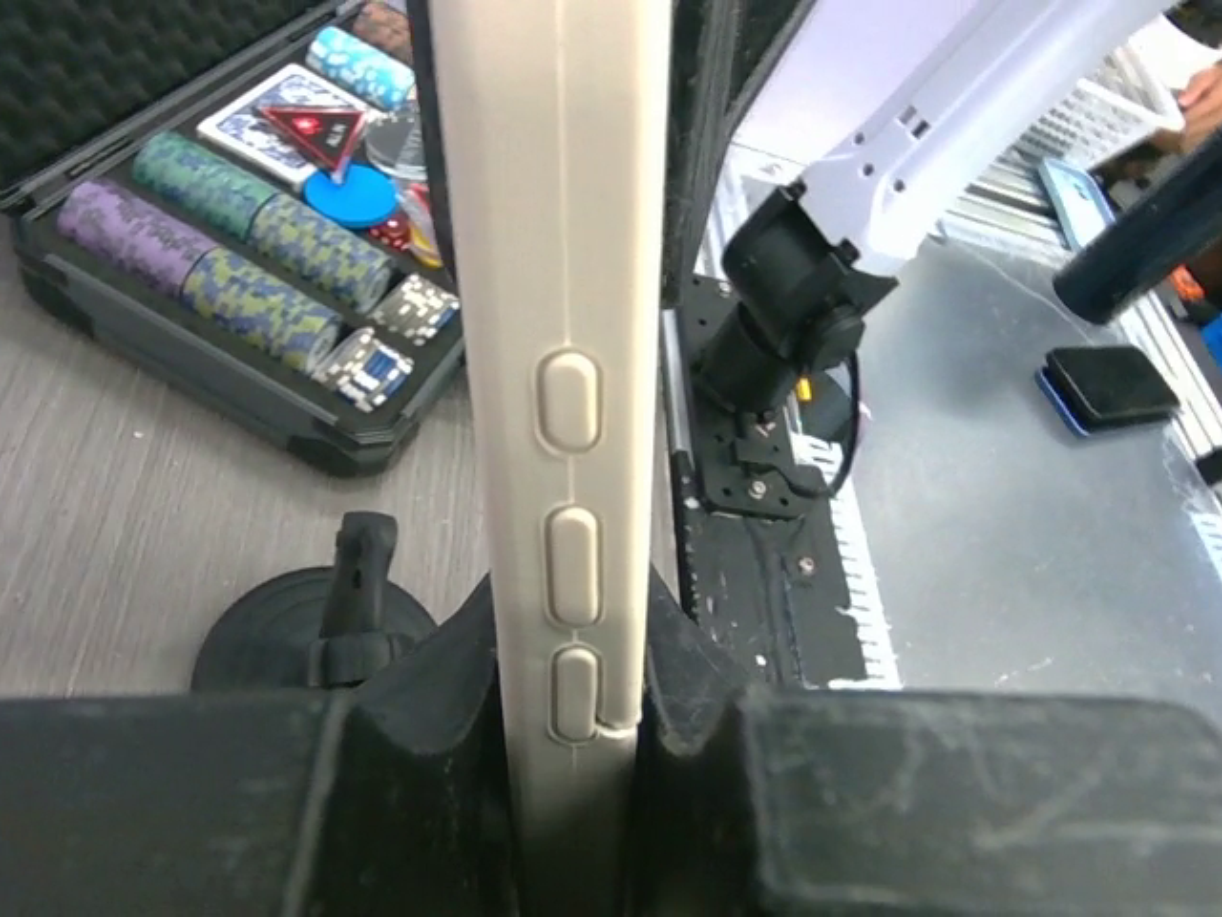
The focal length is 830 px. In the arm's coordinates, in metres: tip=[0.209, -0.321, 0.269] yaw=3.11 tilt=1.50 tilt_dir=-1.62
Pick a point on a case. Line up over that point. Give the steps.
Case: pixel (6, 96)
Where the gripper would land: (393, 845)
Gap right in the image ≈ -0.243 m
Gap up in the image ≈ 0.314 m
Image right, in the arm's axes = (cos(yaw), sin(yaw)) = (cos(3.11), sin(3.11)) = (-1.000, 0.032)
Image up, in the arm's axes = (-sin(yaw), cos(yaw)) = (-0.032, -1.000)
Move = gap right × image right + gap up × image up = -0.243 × (-1.000, 0.032) + 0.314 × (-0.032, -1.000) = (0.233, -0.322) m
Goal = tip + move = (0.209, -0.321) + (0.233, -0.322) = (0.442, -0.643) m
Distance to move = √(0.233² + (-0.322)²) = 0.397 m
Already lined up (within 0.02 m)? 0.397 ≥ 0.02, so no
